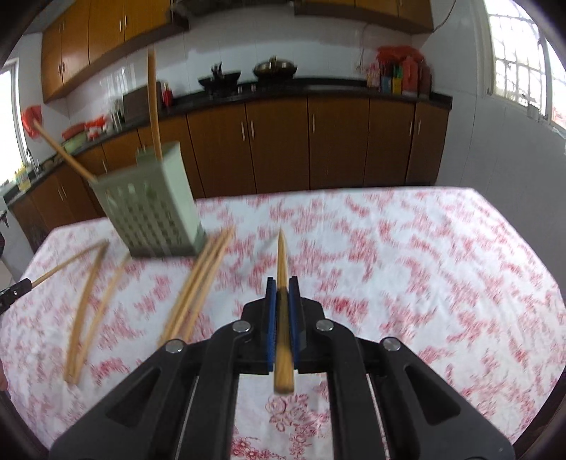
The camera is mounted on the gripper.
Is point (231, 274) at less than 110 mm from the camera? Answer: No
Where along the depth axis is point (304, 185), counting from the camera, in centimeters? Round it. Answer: 150 cm
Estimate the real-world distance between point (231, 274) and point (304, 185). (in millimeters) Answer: 1316 mm
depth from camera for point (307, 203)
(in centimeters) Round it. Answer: 37 cm
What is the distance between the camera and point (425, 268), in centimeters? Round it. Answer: 24 cm
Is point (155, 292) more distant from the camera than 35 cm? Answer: No
